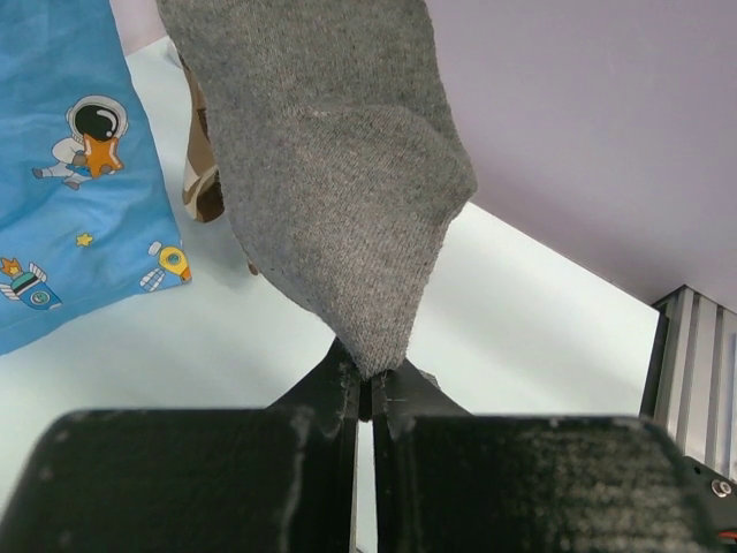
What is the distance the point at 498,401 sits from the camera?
1.326 ft

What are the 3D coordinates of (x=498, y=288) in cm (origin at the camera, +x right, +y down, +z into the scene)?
(13.8, 1.1, 47.1)

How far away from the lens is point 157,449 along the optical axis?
32 mm

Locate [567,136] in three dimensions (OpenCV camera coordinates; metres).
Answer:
(0.216, -0.153, 0.479)

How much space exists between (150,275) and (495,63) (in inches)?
15.81

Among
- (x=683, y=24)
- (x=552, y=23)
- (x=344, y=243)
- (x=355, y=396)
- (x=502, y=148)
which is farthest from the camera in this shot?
(x=502, y=148)

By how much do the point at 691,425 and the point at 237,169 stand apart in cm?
49.1

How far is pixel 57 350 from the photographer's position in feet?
1.166

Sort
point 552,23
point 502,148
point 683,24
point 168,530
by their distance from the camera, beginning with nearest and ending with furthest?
1. point 168,530
2. point 683,24
3. point 552,23
4. point 502,148

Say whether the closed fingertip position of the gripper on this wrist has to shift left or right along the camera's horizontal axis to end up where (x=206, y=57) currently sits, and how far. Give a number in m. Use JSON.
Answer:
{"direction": "left", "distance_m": 0.041}

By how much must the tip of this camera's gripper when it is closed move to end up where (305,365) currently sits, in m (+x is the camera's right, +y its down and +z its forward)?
(-0.052, 0.058, 0.240)

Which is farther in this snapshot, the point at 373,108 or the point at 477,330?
the point at 477,330

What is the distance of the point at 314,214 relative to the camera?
112mm

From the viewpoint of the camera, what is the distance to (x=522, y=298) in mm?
469

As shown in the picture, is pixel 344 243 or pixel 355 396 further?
pixel 344 243

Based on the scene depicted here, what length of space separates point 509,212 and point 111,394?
48.3 centimetres

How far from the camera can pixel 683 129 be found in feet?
1.370

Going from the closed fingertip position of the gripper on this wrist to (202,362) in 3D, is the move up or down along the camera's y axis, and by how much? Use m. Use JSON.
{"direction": "down", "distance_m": 0.052}

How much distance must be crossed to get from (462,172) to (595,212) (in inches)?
18.47

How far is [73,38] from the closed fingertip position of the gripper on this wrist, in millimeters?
271

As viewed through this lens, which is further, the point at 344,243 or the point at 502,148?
the point at 502,148

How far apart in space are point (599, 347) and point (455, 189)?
0.409 meters

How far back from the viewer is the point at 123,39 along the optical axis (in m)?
0.584

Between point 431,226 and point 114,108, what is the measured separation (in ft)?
0.955

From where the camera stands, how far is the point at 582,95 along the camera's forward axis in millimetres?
444

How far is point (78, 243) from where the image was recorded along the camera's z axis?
0.338 meters

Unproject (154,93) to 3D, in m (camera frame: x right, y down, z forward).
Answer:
(-0.266, -0.231, 0.559)
